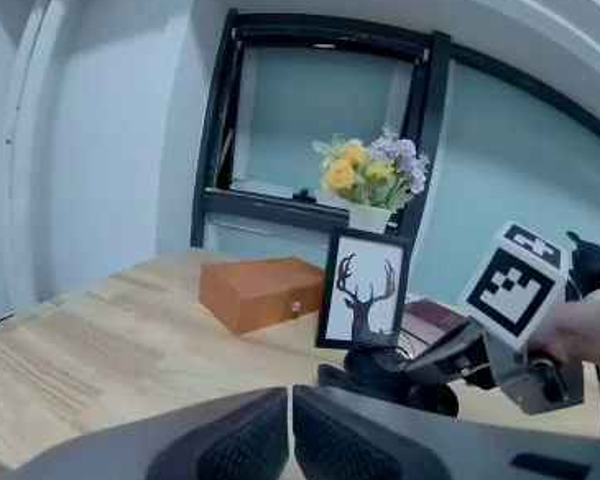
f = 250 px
What's the distance from my viewpoint to the spot at (392, 79) (centimetres)? Number only.
Answer: 103.3
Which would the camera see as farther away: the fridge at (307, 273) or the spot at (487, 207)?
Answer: Not in this picture
The spot at (408, 189) is how far from the case at (362, 373) (centimetres)? Number only.
Answer: 36.2
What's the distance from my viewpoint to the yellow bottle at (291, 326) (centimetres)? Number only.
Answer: No yellow bottle visible
